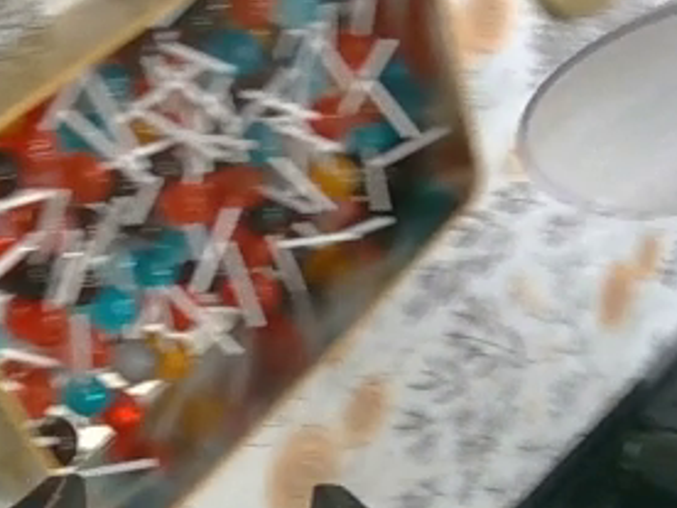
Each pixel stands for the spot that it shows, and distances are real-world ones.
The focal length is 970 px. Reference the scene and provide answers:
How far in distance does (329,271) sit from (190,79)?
0.09 m

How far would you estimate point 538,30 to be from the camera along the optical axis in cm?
46.1

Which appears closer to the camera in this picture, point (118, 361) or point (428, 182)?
point (118, 361)

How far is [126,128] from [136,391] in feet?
0.25

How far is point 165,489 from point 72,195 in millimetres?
86

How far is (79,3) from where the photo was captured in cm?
27.1

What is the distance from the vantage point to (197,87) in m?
0.28

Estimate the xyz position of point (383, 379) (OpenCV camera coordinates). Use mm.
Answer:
(18, 52, 404)

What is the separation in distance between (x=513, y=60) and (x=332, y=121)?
0.15 m

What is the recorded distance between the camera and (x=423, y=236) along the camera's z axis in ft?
1.10

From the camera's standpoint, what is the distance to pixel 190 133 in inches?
10.94

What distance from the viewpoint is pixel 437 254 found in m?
0.42

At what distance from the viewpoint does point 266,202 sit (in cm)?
30.8

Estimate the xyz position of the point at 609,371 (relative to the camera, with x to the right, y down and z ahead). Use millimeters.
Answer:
(154, 69, 572)

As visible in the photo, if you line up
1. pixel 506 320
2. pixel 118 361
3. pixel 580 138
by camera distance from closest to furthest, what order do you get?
pixel 580 138, pixel 118 361, pixel 506 320

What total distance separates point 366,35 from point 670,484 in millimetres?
355

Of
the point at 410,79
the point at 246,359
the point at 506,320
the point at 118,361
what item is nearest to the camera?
the point at 118,361

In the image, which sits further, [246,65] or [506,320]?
[506,320]

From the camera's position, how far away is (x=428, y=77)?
1.111 ft

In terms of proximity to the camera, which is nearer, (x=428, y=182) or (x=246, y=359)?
(x=246, y=359)

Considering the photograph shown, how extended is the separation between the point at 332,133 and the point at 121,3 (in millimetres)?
93

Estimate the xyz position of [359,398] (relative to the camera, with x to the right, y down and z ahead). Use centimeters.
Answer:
(0.8, 5.9, 39.3)

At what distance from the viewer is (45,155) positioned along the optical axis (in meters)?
0.25
